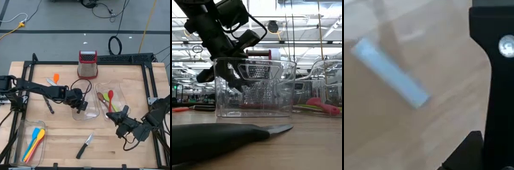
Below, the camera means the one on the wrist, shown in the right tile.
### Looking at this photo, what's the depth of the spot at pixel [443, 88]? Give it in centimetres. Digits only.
15.9

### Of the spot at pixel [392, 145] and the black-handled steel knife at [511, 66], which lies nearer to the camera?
black-handled steel knife at [511, 66]

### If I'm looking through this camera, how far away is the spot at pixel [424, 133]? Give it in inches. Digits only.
6.2

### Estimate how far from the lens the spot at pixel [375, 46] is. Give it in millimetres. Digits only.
146

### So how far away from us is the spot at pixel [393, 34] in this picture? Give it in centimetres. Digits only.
14.8

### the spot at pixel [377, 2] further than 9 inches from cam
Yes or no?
No.

